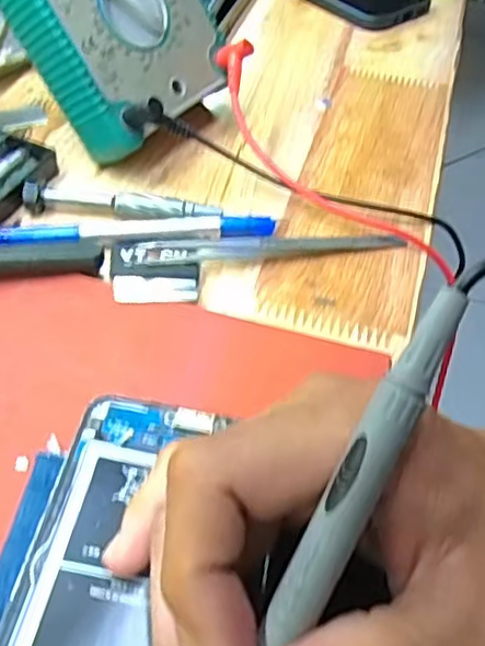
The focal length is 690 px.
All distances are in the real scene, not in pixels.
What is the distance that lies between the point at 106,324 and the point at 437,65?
318 millimetres

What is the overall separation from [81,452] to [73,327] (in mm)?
66

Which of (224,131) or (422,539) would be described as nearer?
(422,539)

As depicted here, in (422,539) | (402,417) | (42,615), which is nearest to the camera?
(402,417)

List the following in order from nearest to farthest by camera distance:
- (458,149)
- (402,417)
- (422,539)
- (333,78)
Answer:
(402,417) → (422,539) → (333,78) → (458,149)

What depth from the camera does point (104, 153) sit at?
35.4 cm

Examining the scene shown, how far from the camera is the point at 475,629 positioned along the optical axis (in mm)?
148

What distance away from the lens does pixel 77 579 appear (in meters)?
0.199

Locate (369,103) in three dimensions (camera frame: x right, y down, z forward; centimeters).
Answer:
(7.9, -13.8, 42.8)

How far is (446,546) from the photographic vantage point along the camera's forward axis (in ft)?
0.525

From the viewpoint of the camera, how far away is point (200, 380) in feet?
0.879

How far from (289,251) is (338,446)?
18.0 centimetres

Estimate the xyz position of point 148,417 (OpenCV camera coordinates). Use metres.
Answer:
(-0.034, 0.033, 0.246)

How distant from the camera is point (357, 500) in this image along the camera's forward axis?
0.468ft

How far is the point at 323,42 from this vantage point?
1.579 feet

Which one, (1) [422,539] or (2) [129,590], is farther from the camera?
(2) [129,590]

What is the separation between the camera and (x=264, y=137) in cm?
39.2

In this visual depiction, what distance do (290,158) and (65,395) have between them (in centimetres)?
19.7

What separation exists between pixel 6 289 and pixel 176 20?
0.183 meters

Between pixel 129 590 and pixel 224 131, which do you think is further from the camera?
pixel 224 131

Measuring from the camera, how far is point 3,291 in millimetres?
289

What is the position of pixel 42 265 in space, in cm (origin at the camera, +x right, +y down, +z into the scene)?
(-8.6, -2.5, 29.1)

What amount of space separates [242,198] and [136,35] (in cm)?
10.1
